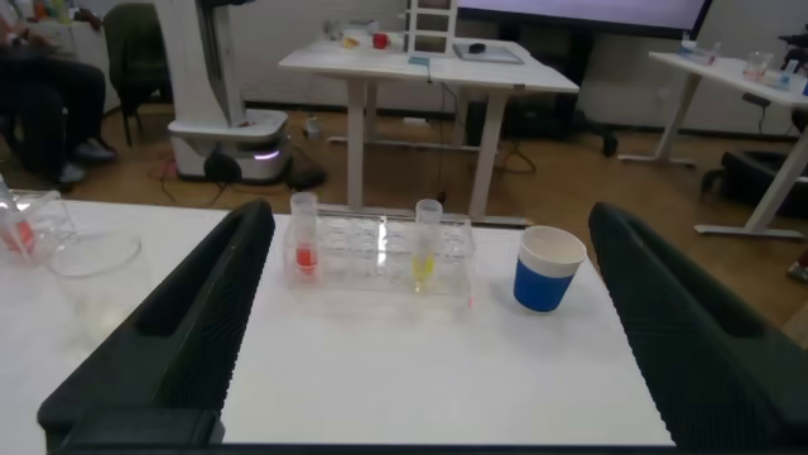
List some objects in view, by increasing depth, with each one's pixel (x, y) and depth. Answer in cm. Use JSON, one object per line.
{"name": "clear plastic beaker", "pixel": [102, 277], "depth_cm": 38.2}
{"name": "white desk", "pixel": [35, 359], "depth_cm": 42.0}
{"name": "white desk", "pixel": [325, 367], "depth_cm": 43.5}
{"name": "blue and white cup", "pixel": [549, 258], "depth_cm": 46.6}
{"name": "clear plastic test tube", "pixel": [303, 205], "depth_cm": 48.2}
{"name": "clear plastic beaker", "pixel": [429, 212], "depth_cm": 48.3}
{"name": "clear test tube rack", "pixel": [369, 253], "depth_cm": 51.8}
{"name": "red object", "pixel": [307, 258], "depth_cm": 52.2}
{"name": "red object", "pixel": [24, 233], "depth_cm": 53.3}
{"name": "clear test tube rack", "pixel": [29, 235], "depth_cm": 54.0}
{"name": "white desk", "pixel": [362, 68], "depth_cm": 162.8}
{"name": "clear plastic beaker", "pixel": [758, 63], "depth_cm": 200.8}
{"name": "red object", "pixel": [381, 41], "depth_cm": 201.7}
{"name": "white desk", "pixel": [726, 71], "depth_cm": 212.7}
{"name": "dark chair", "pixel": [139, 72], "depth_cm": 256.6}
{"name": "white desk", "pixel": [77, 41], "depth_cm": 272.8}

